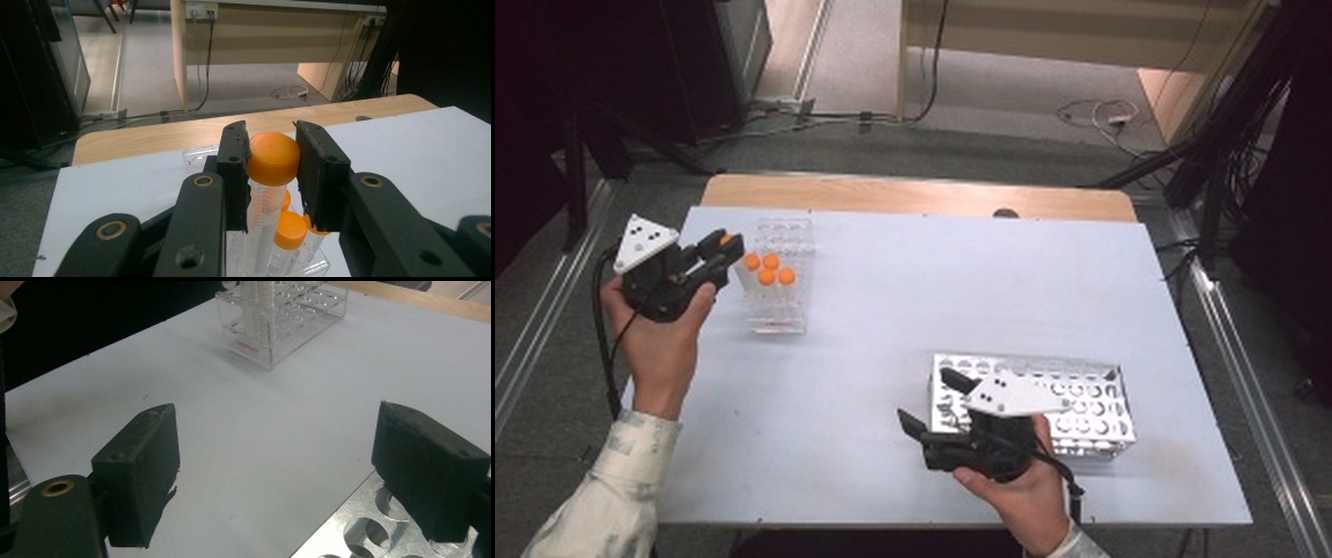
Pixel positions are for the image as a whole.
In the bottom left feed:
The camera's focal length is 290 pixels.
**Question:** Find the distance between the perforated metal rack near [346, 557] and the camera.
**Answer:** ~11.8 centimeters.

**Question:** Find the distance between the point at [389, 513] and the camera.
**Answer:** ~12.8 centimeters.

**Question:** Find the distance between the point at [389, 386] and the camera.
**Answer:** ~29.6 centimeters.

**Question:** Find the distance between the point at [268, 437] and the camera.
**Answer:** ~26.8 centimeters.

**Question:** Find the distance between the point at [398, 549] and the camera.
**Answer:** ~11.7 centimeters.

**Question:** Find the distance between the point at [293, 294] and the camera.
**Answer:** ~31.8 centimeters.

